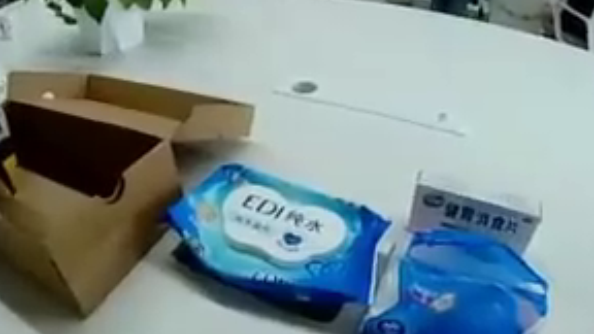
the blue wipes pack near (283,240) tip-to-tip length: 17.2 cm
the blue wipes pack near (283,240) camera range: 35.0 cm
